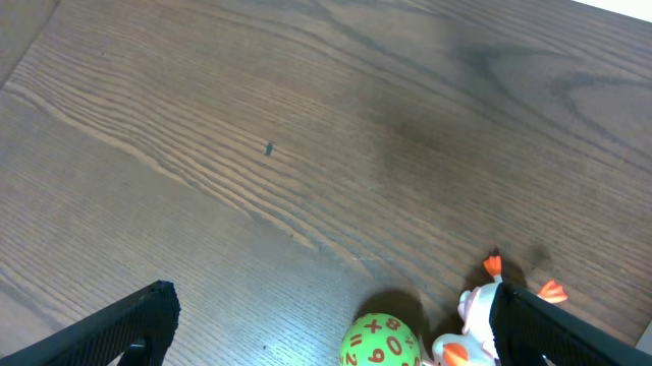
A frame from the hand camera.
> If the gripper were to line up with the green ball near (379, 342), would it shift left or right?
right
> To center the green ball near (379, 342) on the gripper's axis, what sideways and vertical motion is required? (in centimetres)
4.0cm to the right; 14.8cm down
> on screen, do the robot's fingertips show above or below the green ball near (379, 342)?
above
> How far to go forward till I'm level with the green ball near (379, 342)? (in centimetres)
10.2cm
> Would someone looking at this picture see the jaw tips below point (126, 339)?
no
